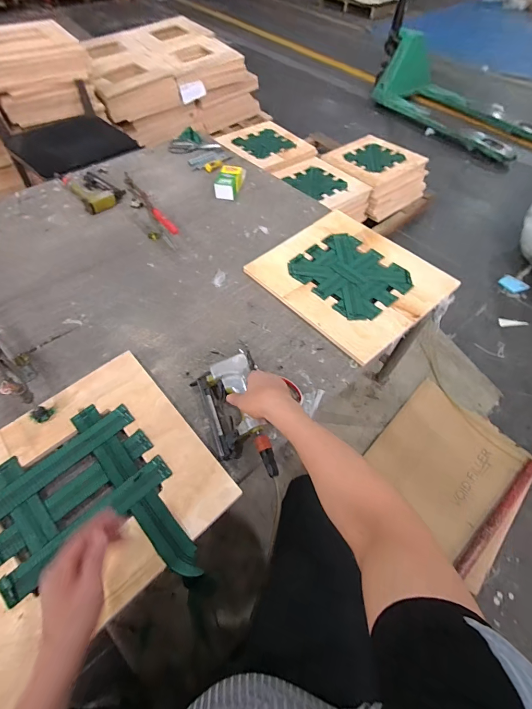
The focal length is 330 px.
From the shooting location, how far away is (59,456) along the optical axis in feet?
2.001

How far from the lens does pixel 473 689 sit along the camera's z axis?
186 mm

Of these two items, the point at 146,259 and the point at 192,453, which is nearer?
the point at 192,453

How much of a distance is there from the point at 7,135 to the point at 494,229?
2.655 metres

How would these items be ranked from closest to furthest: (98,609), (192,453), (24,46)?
(98,609)
(192,453)
(24,46)

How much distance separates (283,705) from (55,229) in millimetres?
1195

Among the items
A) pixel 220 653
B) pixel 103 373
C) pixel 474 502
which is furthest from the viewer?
pixel 474 502

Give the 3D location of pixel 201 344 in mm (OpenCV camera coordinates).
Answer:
(-151, -24, 773)

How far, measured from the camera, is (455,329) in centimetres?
148.7

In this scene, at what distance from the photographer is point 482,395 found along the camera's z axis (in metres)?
1.285

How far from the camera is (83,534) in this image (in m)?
0.420

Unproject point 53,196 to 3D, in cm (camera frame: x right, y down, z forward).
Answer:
(-70.4, -52.4, 108.9)

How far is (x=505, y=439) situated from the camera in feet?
3.891

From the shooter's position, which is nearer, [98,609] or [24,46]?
[98,609]

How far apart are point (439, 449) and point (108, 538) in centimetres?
105.9

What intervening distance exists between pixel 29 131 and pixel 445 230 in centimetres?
234.7

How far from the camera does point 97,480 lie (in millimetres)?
583

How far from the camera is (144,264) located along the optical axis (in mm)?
925

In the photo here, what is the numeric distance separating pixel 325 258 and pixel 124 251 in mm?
582

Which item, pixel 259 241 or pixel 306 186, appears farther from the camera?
pixel 306 186

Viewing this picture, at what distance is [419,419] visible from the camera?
1.179 meters

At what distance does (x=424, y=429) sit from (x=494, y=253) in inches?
52.71

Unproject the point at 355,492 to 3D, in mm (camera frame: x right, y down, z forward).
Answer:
(113, 174, 415)
